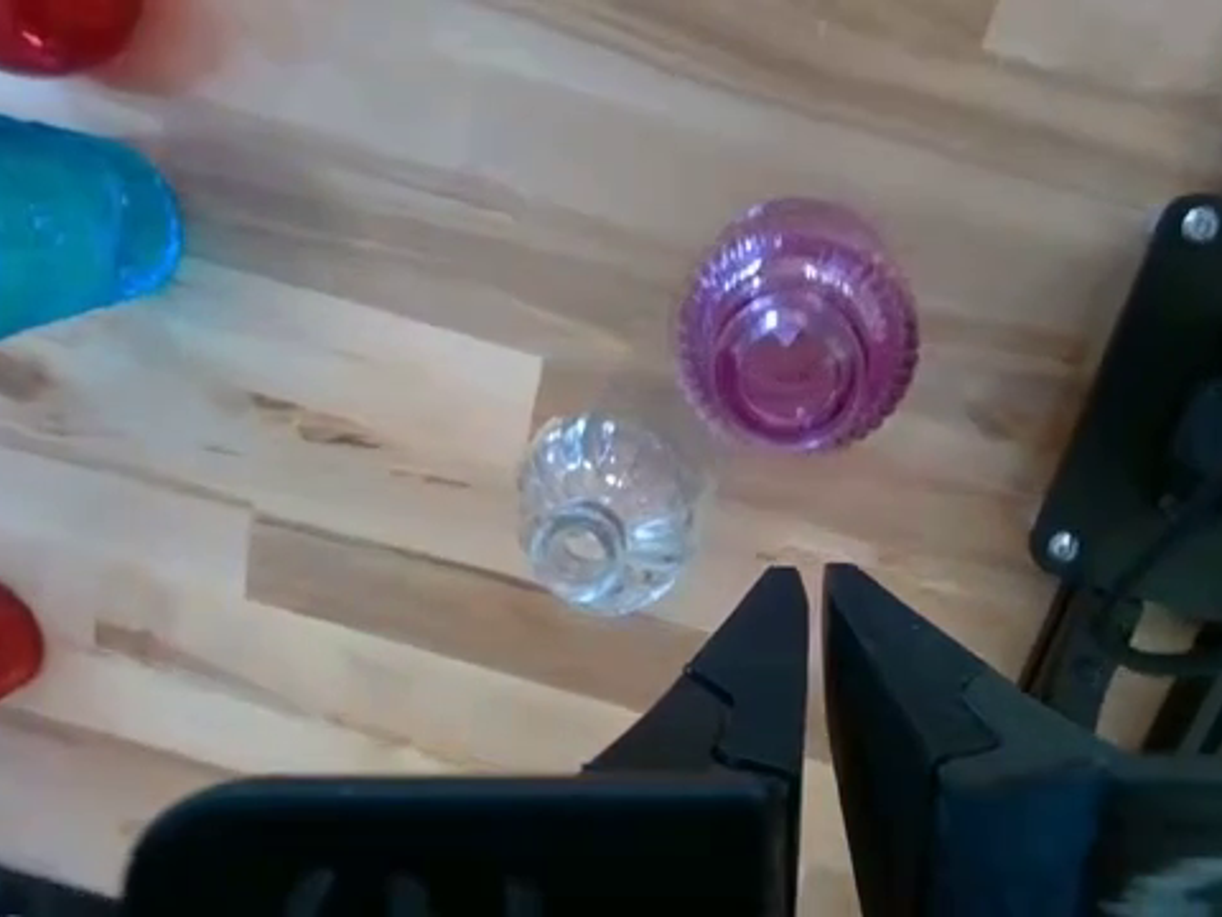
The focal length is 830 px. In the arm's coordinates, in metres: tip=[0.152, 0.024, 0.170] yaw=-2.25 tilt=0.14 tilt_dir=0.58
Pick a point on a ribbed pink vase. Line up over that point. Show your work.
Ribbed pink vase: pixel (798, 327)
Going straight down, the gripper lands at: (830, 446)
Gap right in the image ≈ -0.008 m
Gap up in the image ≈ 0.024 m
Image right, in the arm's axes = (cos(yaw), sin(yaw)) = (cos(-2.25), sin(-2.25)) = (-0.628, -0.778)
Image up, in the arm's axes = (-sin(yaw), cos(yaw)) = (0.778, -0.628)
Move = gap right × image right + gap up × image up = -0.008 × (-0.628, -0.778) + 0.024 × (0.778, -0.628) = (0.024, -0.009) m
New position = tip + move = (0.152, 0.024) + (0.024, -0.009) = (0.176, 0.015) m
Length of the move = √(0.024² + (-0.009)²) = 0.026 m
Already lined up (within 0.02 m)? 0.026 ≥ 0.02, so no
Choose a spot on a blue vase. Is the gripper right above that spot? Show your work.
Blue vase: pixel (39, 207)
Going straight down, the gripper lands at: (830, 446)
Gap right in the image ≈ -0.227 m
Gap up in the image ≈ 0.048 m
Image right, in the arm's axes = (cos(yaw), sin(yaw)) = (cos(-2.25), sin(-2.25)) = (-0.628, -0.778)
Image up, in the arm's axes = (-sin(yaw), cos(yaw)) = (0.778, -0.628)
Move = gap right × image right + gap up × image up = -0.227 × (-0.628, -0.778) + 0.048 × (0.778, -0.628) = (0.180, 0.146) m
New position = tip + move = (0.152, 0.024) + (0.180, 0.146) = (0.332, 0.170) m
Length of the move = √(0.180² + 0.146²) = 0.232 m
Lined up (within 0.02 m)? 0.232 ≥ 0.02, so no
